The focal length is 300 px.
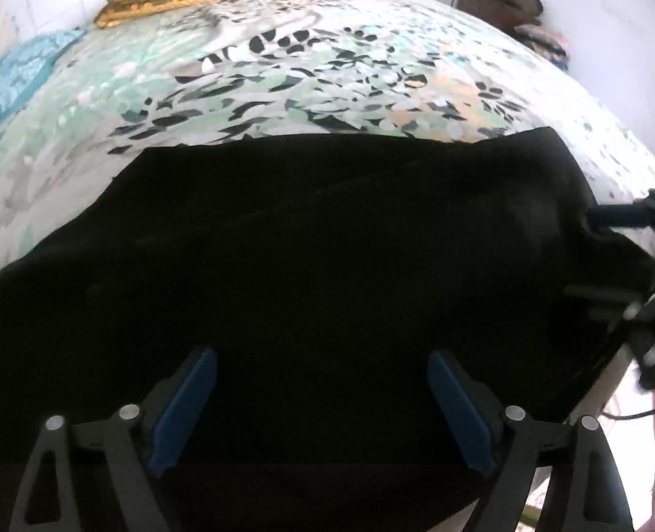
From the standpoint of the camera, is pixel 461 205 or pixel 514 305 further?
pixel 461 205

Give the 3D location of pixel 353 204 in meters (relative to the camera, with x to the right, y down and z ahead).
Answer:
(0.013, -0.030, 0.140)

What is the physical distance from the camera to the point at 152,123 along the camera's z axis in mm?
234

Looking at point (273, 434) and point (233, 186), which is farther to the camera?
point (233, 186)

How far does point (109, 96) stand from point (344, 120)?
13.24 inches

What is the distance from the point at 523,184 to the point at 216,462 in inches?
8.75

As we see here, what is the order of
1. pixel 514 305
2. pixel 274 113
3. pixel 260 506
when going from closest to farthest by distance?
pixel 260 506 → pixel 514 305 → pixel 274 113

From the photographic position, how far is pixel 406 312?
120 millimetres

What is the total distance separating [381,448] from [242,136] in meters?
0.227

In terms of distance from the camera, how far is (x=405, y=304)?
0.122 meters

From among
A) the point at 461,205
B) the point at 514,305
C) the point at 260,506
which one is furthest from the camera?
the point at 461,205

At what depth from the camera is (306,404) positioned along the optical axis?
0.336 ft

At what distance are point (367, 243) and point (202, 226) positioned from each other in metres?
0.081

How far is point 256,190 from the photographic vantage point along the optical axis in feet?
0.480

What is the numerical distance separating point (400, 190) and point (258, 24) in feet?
1.647

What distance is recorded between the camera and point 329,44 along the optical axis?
0.342m

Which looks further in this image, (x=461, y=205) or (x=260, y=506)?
(x=461, y=205)

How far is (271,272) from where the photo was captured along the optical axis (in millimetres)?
126

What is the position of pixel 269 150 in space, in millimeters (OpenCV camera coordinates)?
(-33, -67, 158)

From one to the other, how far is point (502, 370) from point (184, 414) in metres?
0.128

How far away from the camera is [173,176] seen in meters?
0.151

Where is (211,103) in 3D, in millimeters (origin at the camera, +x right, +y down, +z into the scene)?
(-116, -166, 249)

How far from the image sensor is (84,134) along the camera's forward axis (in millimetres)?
231
